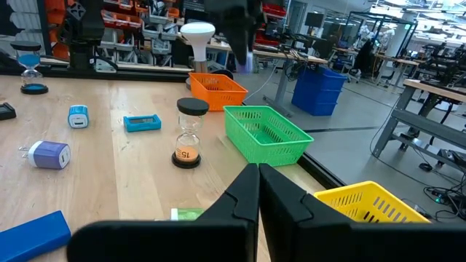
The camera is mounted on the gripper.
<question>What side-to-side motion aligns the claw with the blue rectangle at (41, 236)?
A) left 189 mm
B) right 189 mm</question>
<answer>A</answer>
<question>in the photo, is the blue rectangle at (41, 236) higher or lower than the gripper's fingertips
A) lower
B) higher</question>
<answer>A</answer>
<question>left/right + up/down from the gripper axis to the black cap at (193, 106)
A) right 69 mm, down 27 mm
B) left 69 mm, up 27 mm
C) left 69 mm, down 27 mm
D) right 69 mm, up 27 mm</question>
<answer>C</answer>
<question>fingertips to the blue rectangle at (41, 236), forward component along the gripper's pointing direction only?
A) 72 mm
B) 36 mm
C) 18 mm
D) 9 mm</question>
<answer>A</answer>
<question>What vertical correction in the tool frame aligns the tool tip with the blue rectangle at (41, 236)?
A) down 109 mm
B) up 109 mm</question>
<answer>A</answer>
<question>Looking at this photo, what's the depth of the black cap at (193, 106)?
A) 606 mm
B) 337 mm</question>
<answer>B</answer>
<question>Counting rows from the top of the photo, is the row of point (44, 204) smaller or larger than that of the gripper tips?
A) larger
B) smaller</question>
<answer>A</answer>
